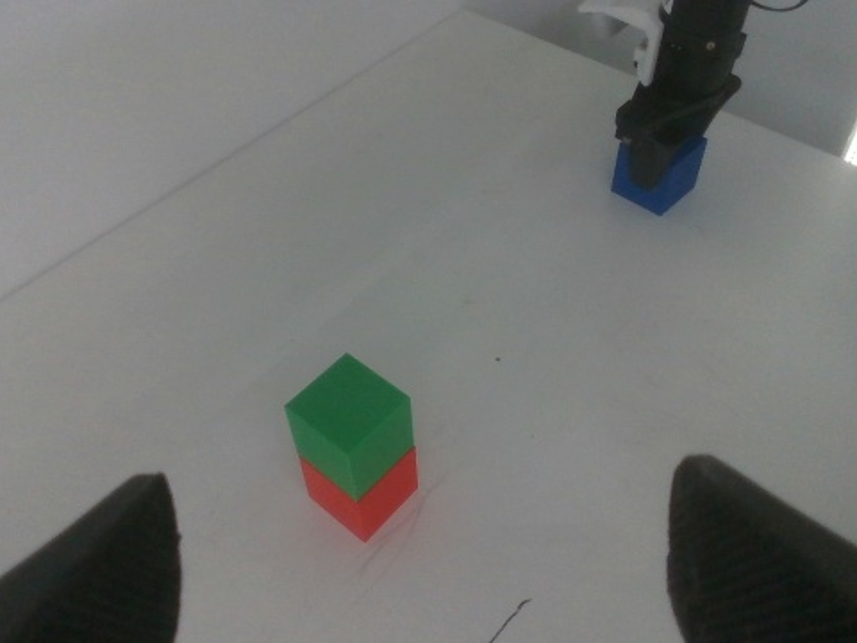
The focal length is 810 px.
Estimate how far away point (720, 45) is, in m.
0.551
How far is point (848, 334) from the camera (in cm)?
59.3
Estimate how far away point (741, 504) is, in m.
0.099
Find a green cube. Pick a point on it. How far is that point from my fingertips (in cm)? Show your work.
Where the fingertips would meet: pixel (429, 532), depth ~ 11.9 cm
Green cube: pixel (350, 413), depth ~ 44.5 cm
Ahead = object depth - fingertip depth = 44.5 - 11.9 = 32.6 cm
Right of the fingertips ~ -3.3 cm
Down from the fingertips ~ 2.0 cm
Distance = sqrt(ahead**2 + right**2 + down**2) = sqrt(32.6**2 + (-3.3)**2 + 2.0**2) = 32.8 cm
